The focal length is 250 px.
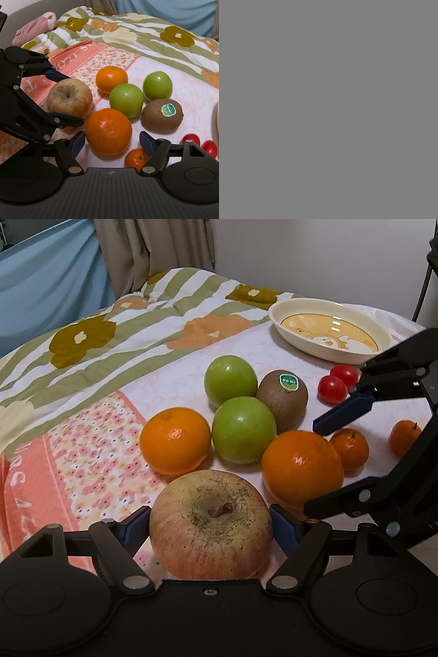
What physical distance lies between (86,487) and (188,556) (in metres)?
0.14

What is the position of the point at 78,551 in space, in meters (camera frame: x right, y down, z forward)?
(-0.057, 0.045, 0.082)

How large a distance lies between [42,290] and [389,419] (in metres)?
1.48

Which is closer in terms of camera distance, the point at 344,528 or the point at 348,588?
the point at 348,588

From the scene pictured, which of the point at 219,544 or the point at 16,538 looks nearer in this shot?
the point at 219,544

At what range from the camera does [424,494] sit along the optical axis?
0.258ft

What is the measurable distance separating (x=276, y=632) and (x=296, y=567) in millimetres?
29

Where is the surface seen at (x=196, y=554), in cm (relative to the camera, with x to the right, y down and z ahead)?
(-1.0, 5.4, 10.9)

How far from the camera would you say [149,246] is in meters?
0.89

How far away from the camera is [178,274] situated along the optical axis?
0.98 m

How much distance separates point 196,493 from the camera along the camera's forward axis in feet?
0.43

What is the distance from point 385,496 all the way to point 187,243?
1572mm

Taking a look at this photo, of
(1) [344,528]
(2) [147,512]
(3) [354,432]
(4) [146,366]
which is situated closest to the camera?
(2) [147,512]

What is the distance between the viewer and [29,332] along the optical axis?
0.95 m

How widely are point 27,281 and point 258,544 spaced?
146.5cm

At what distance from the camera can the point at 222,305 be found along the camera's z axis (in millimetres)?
807

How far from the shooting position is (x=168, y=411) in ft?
0.65

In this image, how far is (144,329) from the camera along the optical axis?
72.7 cm

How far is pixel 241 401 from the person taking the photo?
0.19 metres

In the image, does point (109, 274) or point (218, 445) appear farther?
point (109, 274)

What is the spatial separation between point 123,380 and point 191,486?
549 mm

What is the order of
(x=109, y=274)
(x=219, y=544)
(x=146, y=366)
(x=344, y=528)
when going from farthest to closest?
(x=109, y=274), (x=146, y=366), (x=344, y=528), (x=219, y=544)

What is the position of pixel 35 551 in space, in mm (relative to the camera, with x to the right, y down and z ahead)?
(-67, 40, 66)
